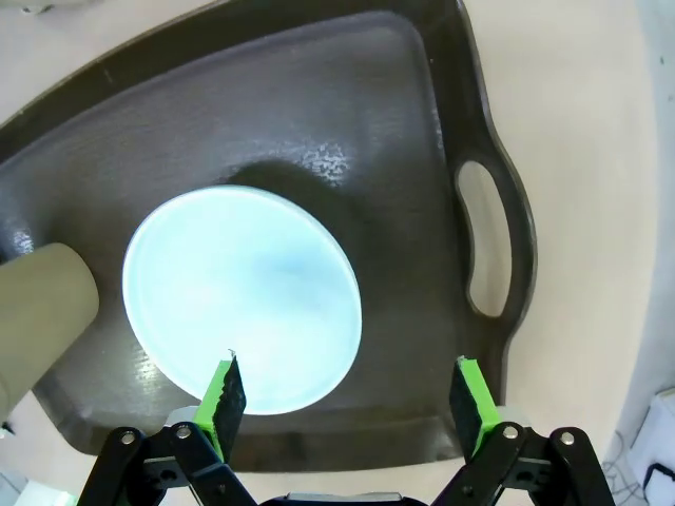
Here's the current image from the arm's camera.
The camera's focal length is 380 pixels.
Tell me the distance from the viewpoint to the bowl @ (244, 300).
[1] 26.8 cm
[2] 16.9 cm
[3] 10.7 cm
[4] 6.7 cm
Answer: [2]
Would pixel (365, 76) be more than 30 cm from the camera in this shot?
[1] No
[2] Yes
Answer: [1]
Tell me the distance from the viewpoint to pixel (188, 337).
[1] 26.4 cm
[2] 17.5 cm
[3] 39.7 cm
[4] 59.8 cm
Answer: [2]
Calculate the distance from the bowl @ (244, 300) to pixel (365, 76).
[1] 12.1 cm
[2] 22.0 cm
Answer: [1]
